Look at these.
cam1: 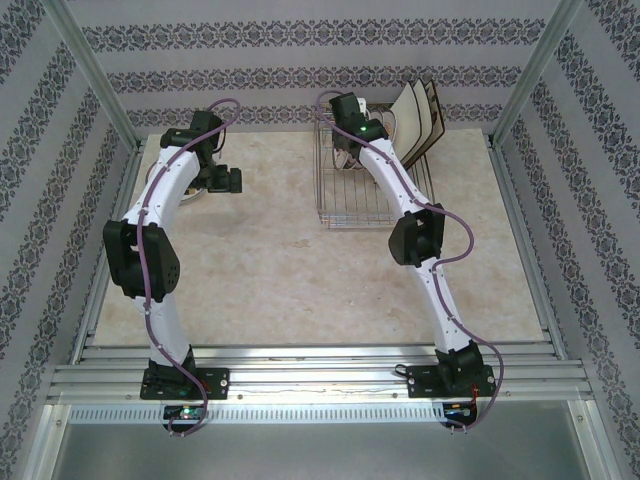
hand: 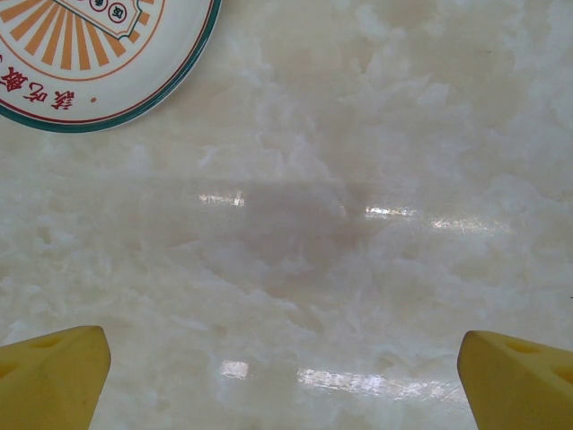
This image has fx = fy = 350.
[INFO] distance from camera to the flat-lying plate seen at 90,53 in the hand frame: 230 mm
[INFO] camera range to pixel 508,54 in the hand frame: 220 mm
